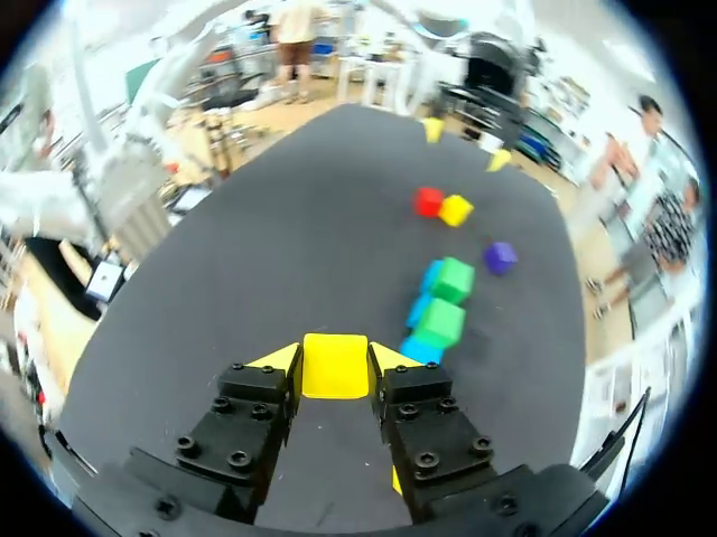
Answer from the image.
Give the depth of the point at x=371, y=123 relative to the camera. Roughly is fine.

It's 50 centimeters away.

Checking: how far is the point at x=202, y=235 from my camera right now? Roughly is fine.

27 centimeters from the camera.

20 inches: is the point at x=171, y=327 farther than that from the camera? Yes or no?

no

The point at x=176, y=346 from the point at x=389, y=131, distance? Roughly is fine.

My estimate is 56 centimeters.

